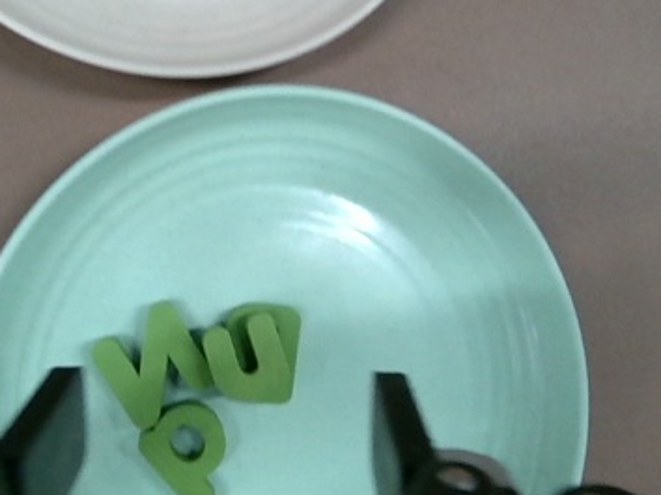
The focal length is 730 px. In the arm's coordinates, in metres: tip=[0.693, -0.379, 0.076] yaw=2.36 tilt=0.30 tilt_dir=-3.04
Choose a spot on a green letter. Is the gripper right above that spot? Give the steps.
Green letter: at (168, 342)
Spot straight below the gripper: (201, 376)
Error right in the image ~ -0.009 m
Error up in the image ~ 0.011 m
Image right, in the arm's axes = (cos(yaw), sin(yaw)) = (cos(2.36), sin(2.36)) = (-0.710, 0.704)
Image up, in the arm's axes = (-sin(yaw), cos(yaw)) = (-0.704, -0.710)
Move = error right * image right + error up * image up = -0.009 * (-0.710, 0.704) + 0.011 * (-0.704, -0.710) = (-0.001, -0.014) m
New position = tip + move = (0.693, -0.379) + (-0.001, -0.014) = (0.692, -0.393) m
Distance to move = sqrt((-0.001)**2 + (-0.014)**2) = 0.014 m
Lined up (within 0.02 m)? 0.014 < 0.02, so yes
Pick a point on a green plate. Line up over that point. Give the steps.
Green plate: at (323, 202)
Spot straight below the gripper: (201, 376)
Error right in the image ~ 0.043 m
Error up in the image ~ 0.056 m
Image right, in the arm's axes = (cos(yaw), sin(yaw)) = (cos(2.36), sin(2.36)) = (-0.710, 0.704)
Image up, in the arm's axes = (-sin(yaw), cos(yaw)) = (-0.704, -0.710)
Move = error right * image right + error up * image up = 0.043 * (-0.710, 0.704) + 0.056 * (-0.704, -0.710) = (-0.070, -0.009) m
New position = tip + move = (0.693, -0.379) + (-0.070, -0.009) = (0.623, -0.388) m
Distance to move = sqrt((-0.070)**2 + (-0.009)**2) = 0.071 m
Already lined up (within 0.02 m)? 0.071 >= 0.02, so no
